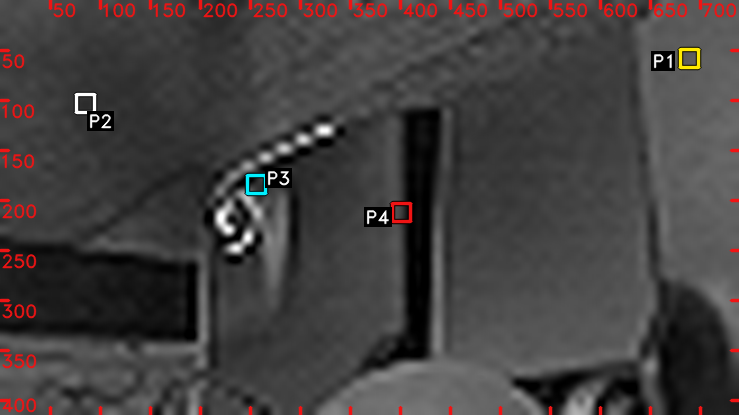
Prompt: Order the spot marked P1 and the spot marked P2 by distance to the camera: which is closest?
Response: Should be the spot marked P1.

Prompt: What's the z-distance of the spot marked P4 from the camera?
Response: 61.5 centimeters from the camera.

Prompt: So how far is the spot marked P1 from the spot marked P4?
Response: That's roughly 23.5 centimeters.

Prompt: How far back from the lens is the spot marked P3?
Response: Maybe 72.3 centimeters.

